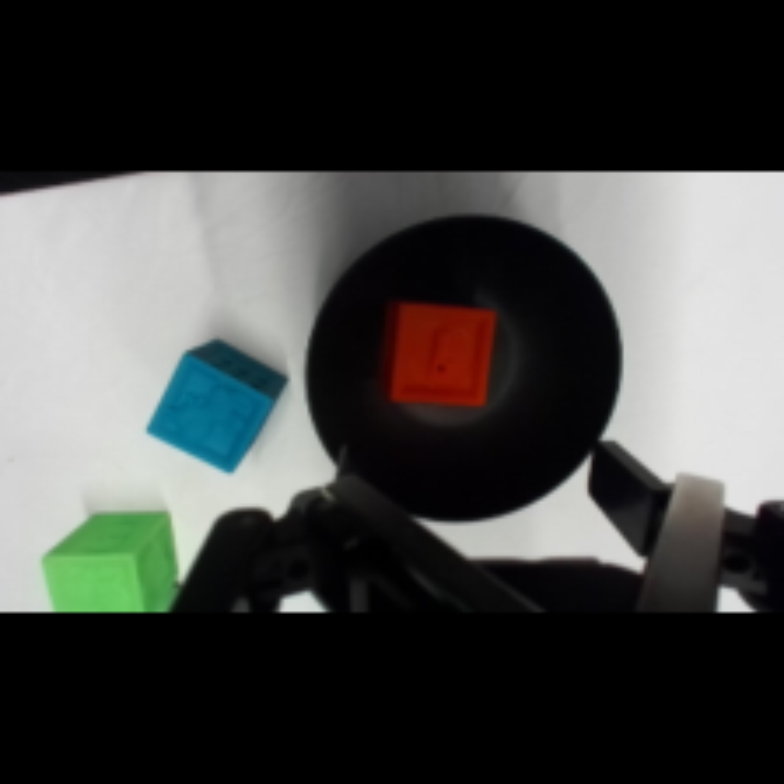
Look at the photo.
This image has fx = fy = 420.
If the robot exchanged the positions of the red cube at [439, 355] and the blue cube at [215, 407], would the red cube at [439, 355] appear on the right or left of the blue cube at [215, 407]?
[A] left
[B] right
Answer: A
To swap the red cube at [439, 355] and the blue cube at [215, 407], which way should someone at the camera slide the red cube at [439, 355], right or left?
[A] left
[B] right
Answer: A
